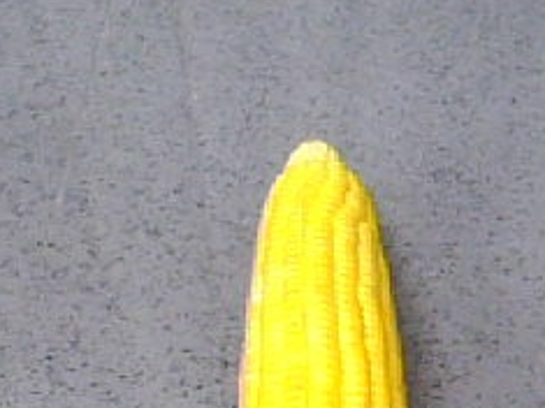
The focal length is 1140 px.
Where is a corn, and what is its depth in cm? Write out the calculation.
Position in the image: (323, 399)
Opposite edges: (244, 345), (400, 345)
Size in pixels = 400 − 244 = 156 px
Physical size ≈ 4.9 cm
Depth = focal length × physical size ÷ size in pixels = 1140 × 4.9 ÷ 156 = 35.8 cm
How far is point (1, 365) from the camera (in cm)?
40.8
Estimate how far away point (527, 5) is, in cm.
56.9
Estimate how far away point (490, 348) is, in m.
0.404
